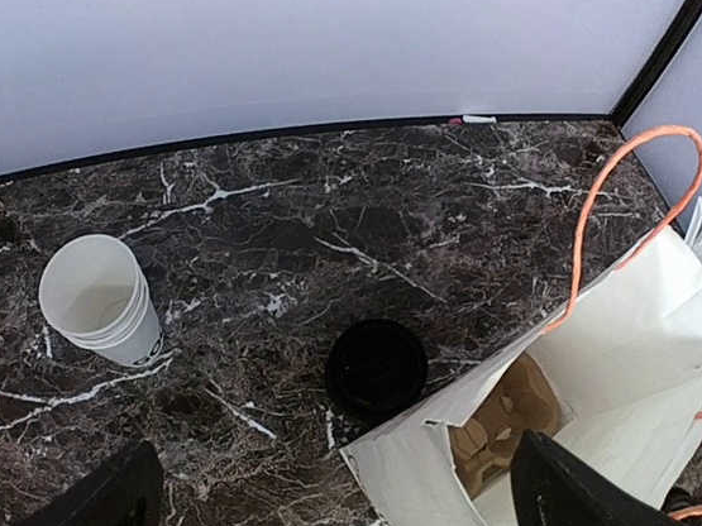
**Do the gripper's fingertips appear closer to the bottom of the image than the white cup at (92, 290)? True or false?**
True.

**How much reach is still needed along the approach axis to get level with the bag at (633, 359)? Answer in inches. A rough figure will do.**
Approximately 6 in.

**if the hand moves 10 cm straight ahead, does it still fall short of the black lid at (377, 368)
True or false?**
True.

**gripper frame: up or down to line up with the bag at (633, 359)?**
Down.

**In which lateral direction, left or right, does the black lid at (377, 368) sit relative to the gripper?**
Right.

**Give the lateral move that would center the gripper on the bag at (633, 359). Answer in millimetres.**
238 mm right.

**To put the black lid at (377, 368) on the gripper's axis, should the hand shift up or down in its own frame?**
Down.

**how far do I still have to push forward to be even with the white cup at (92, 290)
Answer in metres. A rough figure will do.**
Approximately 0.21 m.

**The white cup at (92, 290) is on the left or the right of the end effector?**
Left.

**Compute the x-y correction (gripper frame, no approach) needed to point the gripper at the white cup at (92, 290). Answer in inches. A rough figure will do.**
8 in left; 3 in down.

